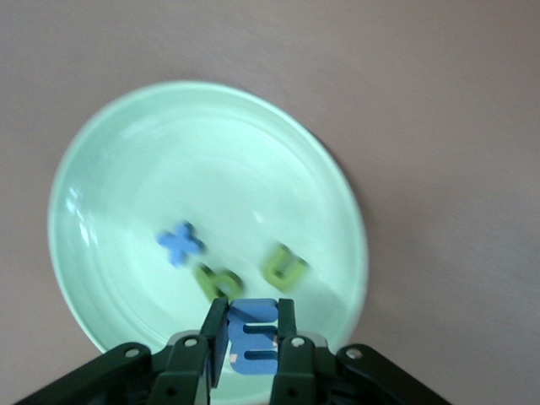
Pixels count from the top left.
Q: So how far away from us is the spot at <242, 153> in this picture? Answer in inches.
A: Roughly 7.8 inches.
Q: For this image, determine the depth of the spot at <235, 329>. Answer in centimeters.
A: The depth is 14.8 centimeters.
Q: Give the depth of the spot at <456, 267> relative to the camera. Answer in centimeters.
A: About 18.9 centimeters from the camera.
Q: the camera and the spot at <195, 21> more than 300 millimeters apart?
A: No
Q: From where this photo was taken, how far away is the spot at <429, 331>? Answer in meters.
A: It's about 0.199 meters away.
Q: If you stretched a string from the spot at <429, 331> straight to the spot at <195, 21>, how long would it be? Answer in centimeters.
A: I'd say 23.6 centimeters.
